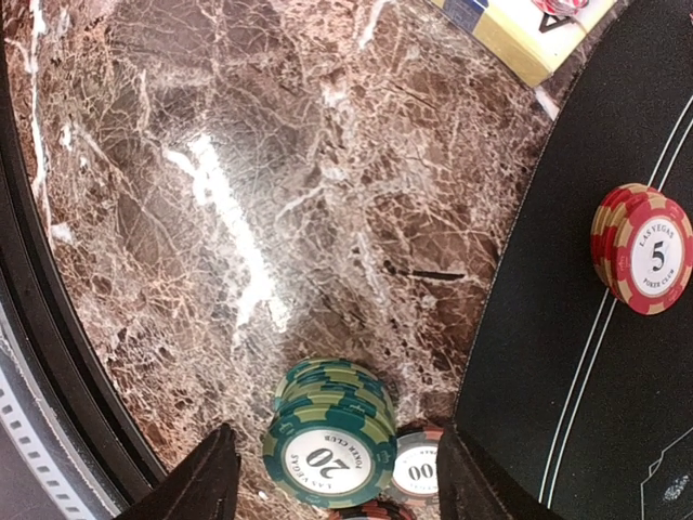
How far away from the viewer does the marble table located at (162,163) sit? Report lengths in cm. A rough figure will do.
12 cm
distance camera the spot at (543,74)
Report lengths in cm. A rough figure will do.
9 cm
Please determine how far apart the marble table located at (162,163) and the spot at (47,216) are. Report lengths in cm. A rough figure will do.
7 cm
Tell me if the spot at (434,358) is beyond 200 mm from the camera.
no
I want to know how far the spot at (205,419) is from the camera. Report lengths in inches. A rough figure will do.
5 in
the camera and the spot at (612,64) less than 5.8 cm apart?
no
